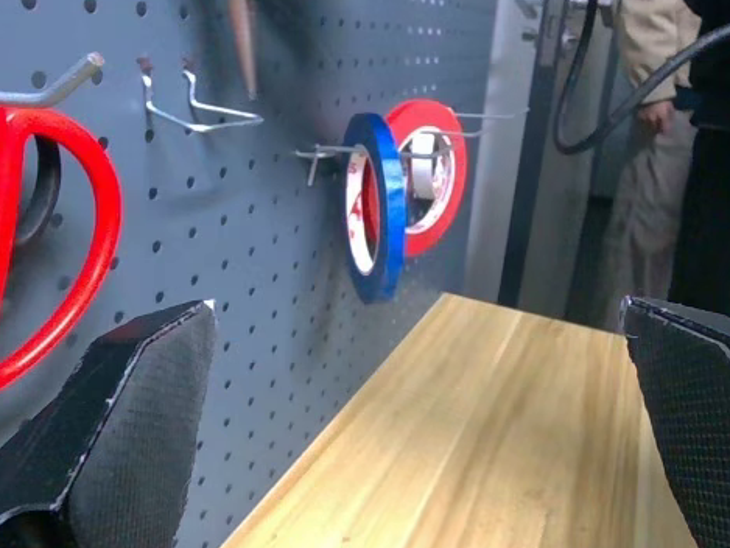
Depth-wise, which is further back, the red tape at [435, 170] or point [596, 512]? The red tape at [435, 170] sits farther back.
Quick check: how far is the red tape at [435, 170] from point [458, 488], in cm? Looks like 24.2 cm.
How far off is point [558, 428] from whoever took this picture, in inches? About 19.5 in from the camera.
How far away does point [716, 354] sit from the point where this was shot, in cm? That's 7.8 cm.
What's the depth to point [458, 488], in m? That's 0.425 m.
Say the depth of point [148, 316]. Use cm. Depth: 9.0 cm.
